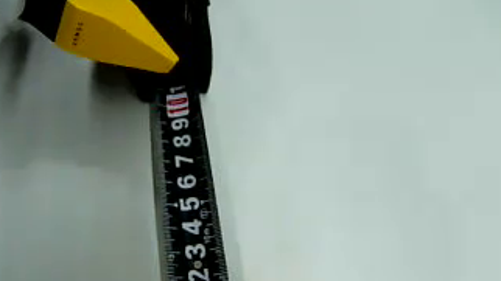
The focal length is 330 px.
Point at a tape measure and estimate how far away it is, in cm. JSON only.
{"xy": [195, 270], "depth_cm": 11.1}
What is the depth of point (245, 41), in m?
0.189
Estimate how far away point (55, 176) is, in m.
0.158
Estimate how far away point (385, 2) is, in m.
0.202
